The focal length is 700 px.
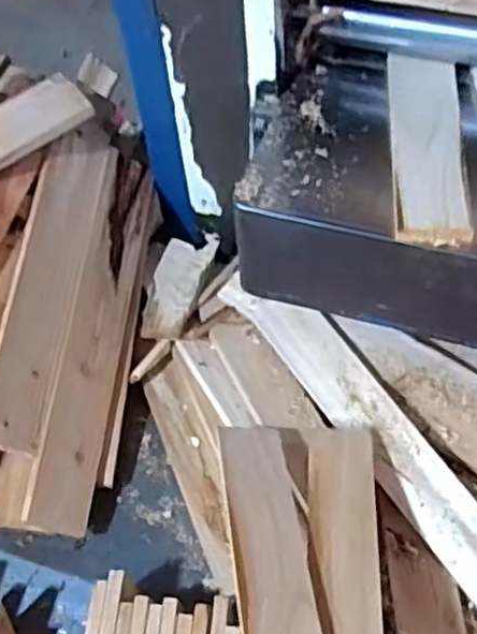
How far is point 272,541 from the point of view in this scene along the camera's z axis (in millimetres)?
620

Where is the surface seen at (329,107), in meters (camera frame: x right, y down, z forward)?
(0.097, -0.208, 0.800)

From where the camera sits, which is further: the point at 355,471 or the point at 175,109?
the point at 175,109

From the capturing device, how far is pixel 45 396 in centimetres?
78.0

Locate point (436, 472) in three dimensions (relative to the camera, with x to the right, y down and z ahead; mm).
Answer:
(213, 167, 725)

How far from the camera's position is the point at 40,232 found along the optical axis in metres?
0.856

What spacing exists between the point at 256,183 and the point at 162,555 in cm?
40.0

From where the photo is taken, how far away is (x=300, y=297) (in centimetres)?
76.1

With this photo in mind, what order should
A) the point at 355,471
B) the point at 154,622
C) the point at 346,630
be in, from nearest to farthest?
1. the point at 346,630
2. the point at 154,622
3. the point at 355,471

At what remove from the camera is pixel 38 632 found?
700 mm

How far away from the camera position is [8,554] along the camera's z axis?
2.494 ft

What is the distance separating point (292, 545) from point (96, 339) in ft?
1.181

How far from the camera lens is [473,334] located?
2.331ft

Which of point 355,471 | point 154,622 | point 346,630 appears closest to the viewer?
point 346,630

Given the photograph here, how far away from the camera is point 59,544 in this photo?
29.74 inches

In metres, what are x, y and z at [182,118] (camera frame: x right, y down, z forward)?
(-0.062, -0.216, 0.883)

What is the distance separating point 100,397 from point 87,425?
0.039 metres

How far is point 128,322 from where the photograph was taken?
88.6cm

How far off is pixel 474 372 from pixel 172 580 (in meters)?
0.418

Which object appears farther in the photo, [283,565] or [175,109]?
[175,109]

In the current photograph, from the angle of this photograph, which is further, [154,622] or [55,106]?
[55,106]

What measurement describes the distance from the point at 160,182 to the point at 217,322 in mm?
209

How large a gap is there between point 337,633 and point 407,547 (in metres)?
0.173
